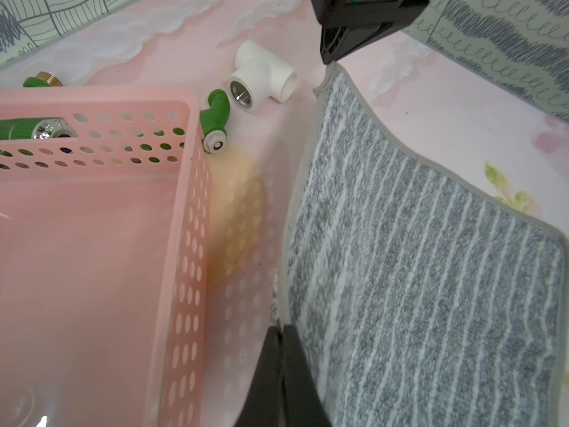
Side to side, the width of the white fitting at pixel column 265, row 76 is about 2 inches.
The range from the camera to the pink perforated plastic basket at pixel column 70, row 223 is 8 inches.
